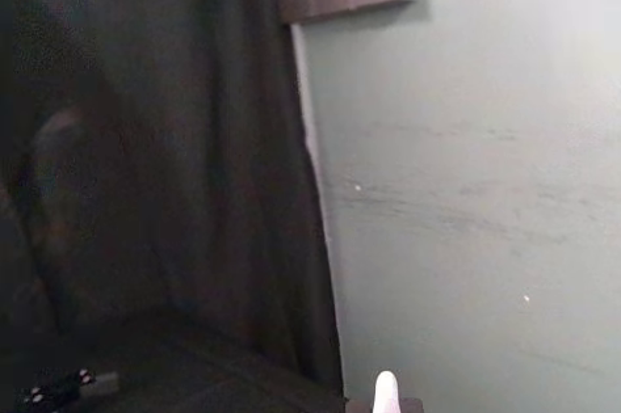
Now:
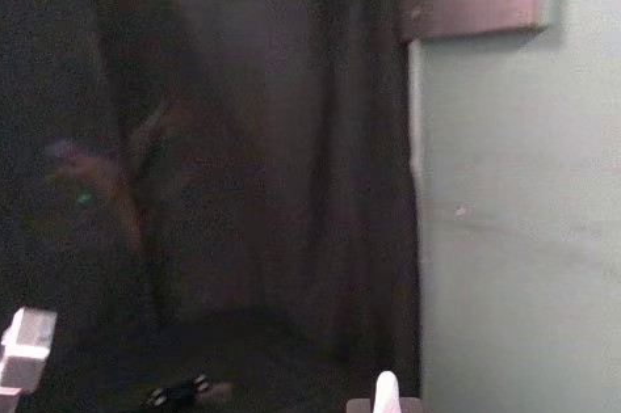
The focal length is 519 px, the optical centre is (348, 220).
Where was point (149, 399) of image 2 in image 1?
[25, 398]
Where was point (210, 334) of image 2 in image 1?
[114, 337]
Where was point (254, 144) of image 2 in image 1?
[141, 138]
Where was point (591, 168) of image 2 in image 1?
[466, 132]
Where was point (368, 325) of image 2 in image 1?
[281, 310]
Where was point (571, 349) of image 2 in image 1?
[469, 307]
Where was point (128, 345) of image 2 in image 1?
[24, 358]
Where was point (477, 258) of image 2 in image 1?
[377, 232]
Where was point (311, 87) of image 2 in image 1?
[195, 75]
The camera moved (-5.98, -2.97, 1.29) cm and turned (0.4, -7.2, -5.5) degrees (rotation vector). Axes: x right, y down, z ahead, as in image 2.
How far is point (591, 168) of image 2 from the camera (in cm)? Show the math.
Match in image 1: (466, 132)
Lens distortion: small
Corrected for the turn = (466, 132) rotated by (-0.4, 7.2, 5.5) degrees = (545, 148)
Shift in x = 545 - 591 = -46 px
Pixels from centre = 545 - 348 = 197 px
Depth = (focal length * move right - pixels from centre * move ahead) / shift = (519 * (-5.98) - 197 * 1.29) / (-46) = (-3103.62 - 254.13) / (-46) = -3357.75 / (-46) = 73.0 cm
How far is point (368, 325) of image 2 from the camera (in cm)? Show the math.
Match in image 1: (281, 310)
Lens distortion: small
Corrected for the turn = (281, 310) rotated by (-0.4, 7.2, 5.5) degrees = (338, 309)
Shift in x = 338 - 368 = -30 px
Pixels from centre = 338 - 348 = -10 px
Depth = (focal length * move right - pixels from centre * move ahead) / shift = (519 * (-5.98) - (-10) * 1.29) / (-30) = (-3103.62 - (-12.9)) / (-30) = -3090.72 / (-30) = 103.0 cm
